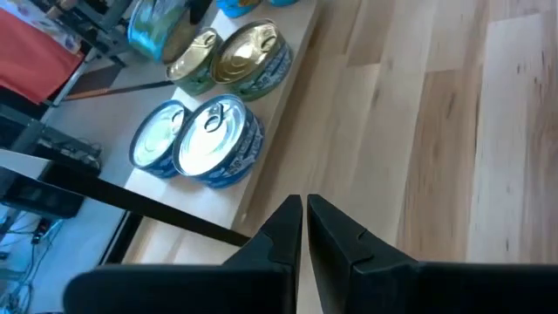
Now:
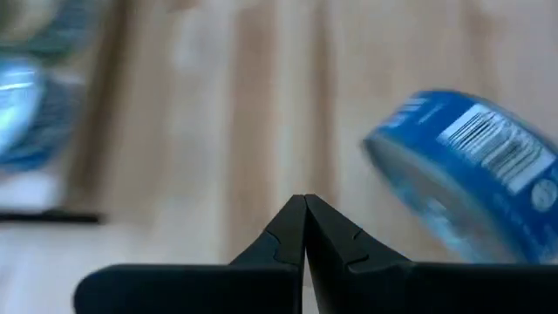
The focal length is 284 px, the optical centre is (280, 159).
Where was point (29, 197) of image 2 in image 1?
[205, 213]
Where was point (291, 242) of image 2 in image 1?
on the gripper
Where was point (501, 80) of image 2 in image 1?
out of view
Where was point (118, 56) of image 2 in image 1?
[290, 97]
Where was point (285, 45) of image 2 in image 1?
[488, 116]
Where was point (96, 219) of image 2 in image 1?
hidden
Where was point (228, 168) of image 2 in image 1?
[401, 236]
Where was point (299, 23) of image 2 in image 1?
[509, 94]
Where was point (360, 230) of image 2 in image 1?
on the gripper
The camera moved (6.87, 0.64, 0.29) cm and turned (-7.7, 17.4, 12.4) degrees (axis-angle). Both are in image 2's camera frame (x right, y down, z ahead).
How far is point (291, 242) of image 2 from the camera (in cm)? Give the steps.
In image 1: it moves with the camera, so can't triangulate
Estimated depth ≈ 6.7 cm
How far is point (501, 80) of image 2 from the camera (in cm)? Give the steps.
In image 1: out of view, so can't triangulate
Estimated depth ≈ 17.0 cm
